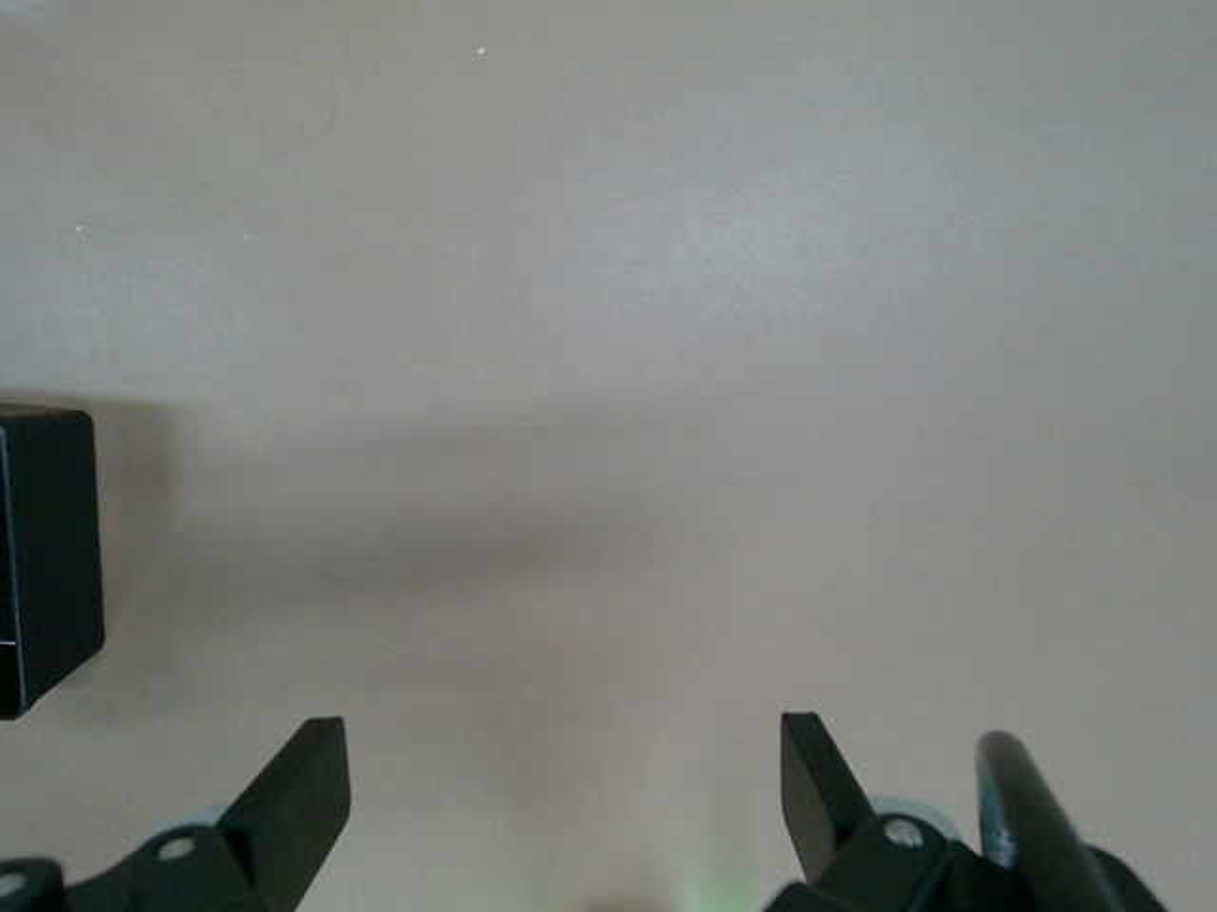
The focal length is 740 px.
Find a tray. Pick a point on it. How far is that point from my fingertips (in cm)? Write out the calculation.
Where the fingertips would meet: pixel (564, 726), depth ≈ 16.4 cm
Tray: pixel (40, 551), depth ≈ 56.7 cm
Forward = object depth - fingertip depth = 56.7 - 16.4 = 40.3 cm
Right of the fingertips ≈ -43.5 cm
Down from the fingertips ≈ 1.3 cm
Total distance = √(forward² + right² + down²) = √(40.3² + (-43.5)² + 1.3²) = 59.3 cm
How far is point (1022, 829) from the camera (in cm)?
11.2
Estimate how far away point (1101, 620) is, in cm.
63.0
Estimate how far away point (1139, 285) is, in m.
0.578
